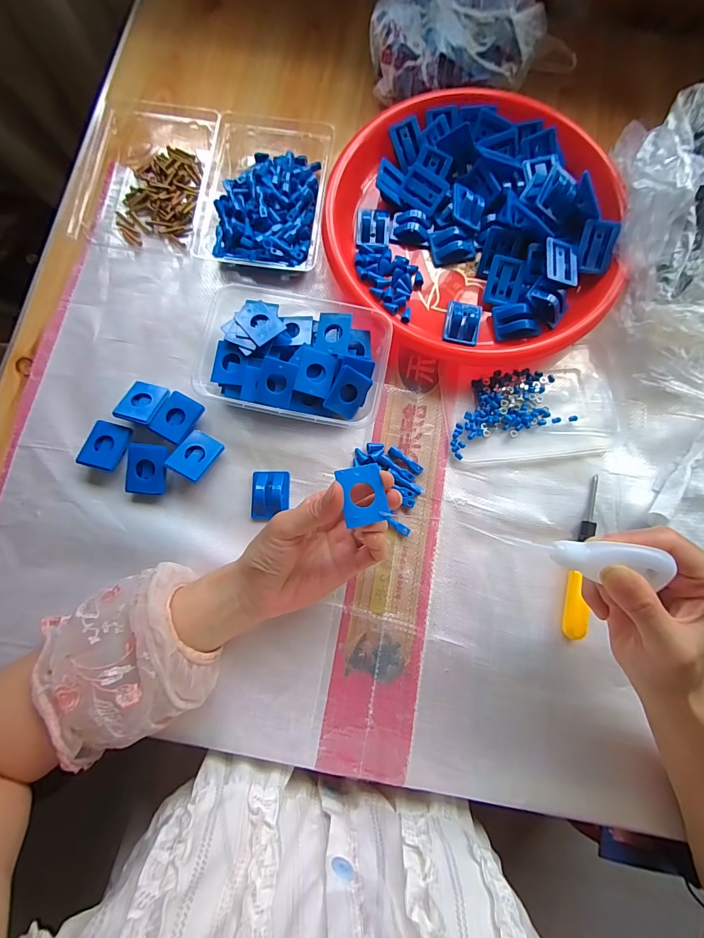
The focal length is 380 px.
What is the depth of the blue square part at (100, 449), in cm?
35.0
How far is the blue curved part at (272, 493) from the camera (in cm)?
35.1
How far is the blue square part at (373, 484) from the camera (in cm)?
26.5
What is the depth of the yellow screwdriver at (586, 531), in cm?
33.9
